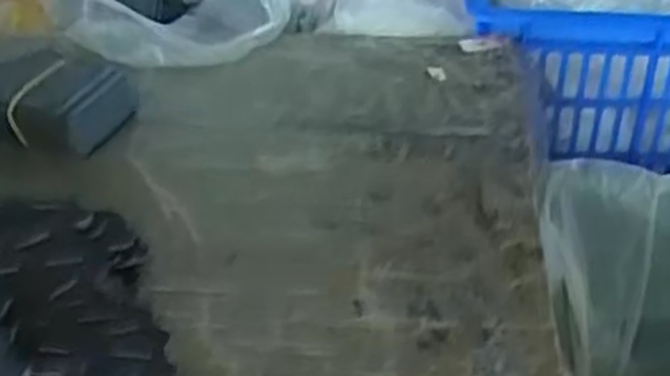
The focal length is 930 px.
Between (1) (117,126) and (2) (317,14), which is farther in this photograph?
(2) (317,14)

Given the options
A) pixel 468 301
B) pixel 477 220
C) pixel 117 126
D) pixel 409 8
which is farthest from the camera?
pixel 409 8

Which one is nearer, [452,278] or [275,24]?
[452,278]

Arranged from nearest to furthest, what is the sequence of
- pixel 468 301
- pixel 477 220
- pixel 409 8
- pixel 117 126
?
pixel 468 301 < pixel 477 220 < pixel 117 126 < pixel 409 8

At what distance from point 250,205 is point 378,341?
0.506ft

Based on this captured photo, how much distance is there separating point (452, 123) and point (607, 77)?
0.656ft

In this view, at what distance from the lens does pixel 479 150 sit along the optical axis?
2.140ft

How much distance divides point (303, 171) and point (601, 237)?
0.29m

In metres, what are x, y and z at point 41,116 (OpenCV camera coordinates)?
(-0.205, -0.050, 0.650)

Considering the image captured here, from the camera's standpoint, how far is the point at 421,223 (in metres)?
0.61

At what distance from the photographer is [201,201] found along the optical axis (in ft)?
2.04

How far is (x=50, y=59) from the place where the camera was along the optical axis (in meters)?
0.69

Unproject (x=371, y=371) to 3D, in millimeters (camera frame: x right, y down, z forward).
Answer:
(20, 99, 506)

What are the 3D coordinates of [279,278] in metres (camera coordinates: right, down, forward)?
(-0.034, 0.055, 0.567)

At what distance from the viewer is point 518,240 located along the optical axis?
1.906 feet

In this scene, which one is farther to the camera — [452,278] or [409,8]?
[409,8]

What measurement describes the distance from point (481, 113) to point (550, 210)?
14.8 cm

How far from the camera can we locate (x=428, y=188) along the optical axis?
0.63 meters

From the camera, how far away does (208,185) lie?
0.64m

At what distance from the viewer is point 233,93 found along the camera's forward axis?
0.72 meters

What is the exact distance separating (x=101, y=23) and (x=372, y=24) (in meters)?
0.22

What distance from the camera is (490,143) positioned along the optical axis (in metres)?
0.66

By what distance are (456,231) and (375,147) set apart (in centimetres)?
10.3
